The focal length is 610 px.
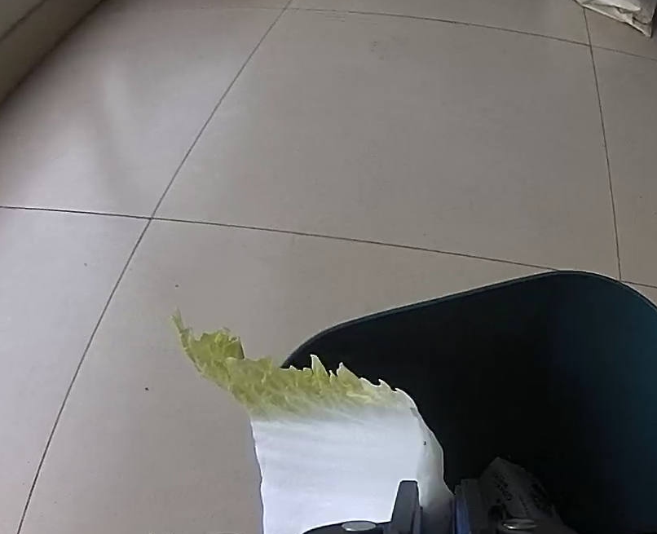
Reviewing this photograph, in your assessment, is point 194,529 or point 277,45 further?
point 277,45

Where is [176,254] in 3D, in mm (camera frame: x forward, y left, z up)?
(687, 175, 17)

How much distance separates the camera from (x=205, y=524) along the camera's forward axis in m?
0.471

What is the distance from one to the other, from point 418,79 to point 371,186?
0.910ft

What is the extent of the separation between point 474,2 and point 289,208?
0.709m

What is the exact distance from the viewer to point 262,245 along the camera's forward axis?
689 millimetres

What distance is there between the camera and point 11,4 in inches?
39.07

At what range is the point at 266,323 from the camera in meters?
0.616

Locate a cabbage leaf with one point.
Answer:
(337, 450)

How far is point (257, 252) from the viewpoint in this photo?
2.235 feet

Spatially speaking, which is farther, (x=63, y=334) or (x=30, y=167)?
(x=30, y=167)

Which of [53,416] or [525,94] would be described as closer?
[53,416]

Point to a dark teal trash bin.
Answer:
[615, 395]

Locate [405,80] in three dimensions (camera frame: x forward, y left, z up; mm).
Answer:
(922, -111, 295)

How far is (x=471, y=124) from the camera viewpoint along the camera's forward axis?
840mm

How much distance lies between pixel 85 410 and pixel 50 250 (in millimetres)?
245

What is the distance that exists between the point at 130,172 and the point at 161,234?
14.8 centimetres

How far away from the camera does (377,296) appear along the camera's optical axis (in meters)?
0.633

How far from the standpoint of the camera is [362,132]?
0.830 meters
